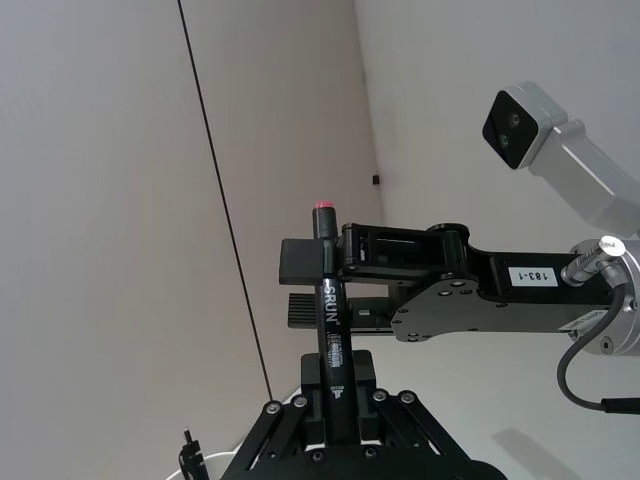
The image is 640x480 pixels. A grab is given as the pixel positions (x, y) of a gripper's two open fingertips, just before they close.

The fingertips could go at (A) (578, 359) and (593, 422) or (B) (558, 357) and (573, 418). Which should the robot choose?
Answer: B

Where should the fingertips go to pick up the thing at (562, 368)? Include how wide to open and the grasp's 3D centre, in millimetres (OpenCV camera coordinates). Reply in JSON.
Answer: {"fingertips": [[527, 370], [595, 382]], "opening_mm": 35, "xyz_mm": [143, 85, 234]}

